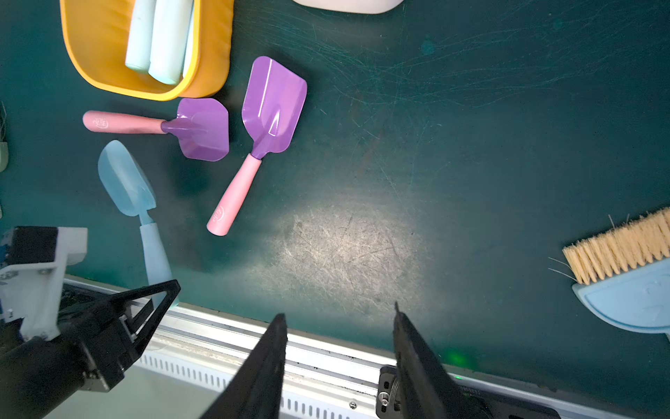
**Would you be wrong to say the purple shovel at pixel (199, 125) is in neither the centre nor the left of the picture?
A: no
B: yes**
B

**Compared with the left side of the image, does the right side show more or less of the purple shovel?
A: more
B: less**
B

